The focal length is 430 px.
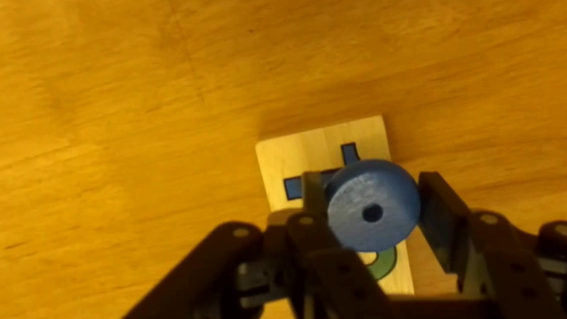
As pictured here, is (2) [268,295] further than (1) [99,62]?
No

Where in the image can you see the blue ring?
[353, 230]

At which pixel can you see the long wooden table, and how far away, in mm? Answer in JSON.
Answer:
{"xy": [97, 115], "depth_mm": 188}

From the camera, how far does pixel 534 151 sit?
17.9 cm

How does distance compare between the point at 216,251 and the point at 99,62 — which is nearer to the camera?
the point at 216,251

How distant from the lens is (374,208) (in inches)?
6.13

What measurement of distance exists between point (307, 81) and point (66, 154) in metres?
0.110

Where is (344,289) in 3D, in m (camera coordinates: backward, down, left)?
(-0.089, 0.027, -0.013)

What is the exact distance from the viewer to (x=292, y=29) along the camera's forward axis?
0.173 m

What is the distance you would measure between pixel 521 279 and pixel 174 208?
0.476ft

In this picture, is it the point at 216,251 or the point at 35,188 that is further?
the point at 35,188

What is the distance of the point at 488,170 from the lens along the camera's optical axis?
0.600 feet

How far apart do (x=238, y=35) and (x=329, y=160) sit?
0.063m

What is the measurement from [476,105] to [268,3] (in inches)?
3.72

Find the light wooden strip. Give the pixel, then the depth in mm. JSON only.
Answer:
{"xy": [298, 152], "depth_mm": 181}

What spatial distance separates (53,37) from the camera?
0.591 ft

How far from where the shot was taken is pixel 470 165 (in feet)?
0.600

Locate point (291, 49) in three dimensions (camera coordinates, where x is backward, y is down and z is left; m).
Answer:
(-0.175, -0.045, -0.003)

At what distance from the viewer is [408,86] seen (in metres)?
0.176

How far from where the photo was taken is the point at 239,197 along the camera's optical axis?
0.634 feet
